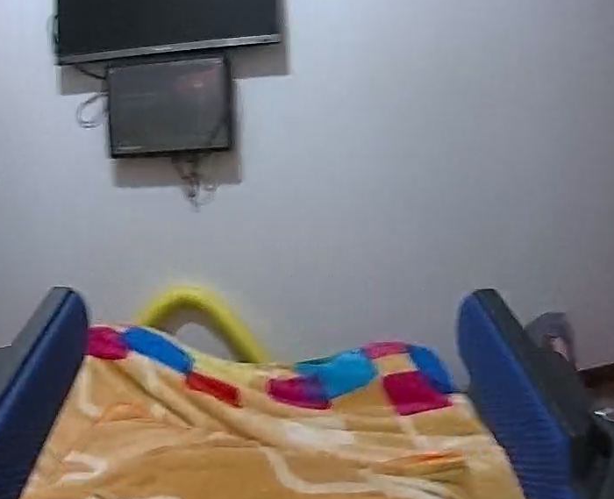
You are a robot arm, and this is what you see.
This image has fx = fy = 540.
Q1. Depth reading at the surface at (91, 273)?
A. 1.69 m
B. 0.84 m
C. 0.42 m
A1. A.

Q2. From the surface at (537, 59), how far is the surface at (362, 114)?
A. 1.00 m
B. 0.38 m
C. 1.62 m
D. 0.61 m
A2. D.

Q3. So how far away from us is the surface at (362, 114) in this picture?
A. 0.87 m
B. 1.60 m
A3. B.

Q4. Find the depth of the surface at (235, 121).
A. 3.02 m
B. 1.60 m
A4. B.

Q5. What's the distance from my viewpoint to the surface at (448, 463)?
A. 1.91 m
B. 0.69 m
C. 1.15 m
D. 0.41 m
A5. B.

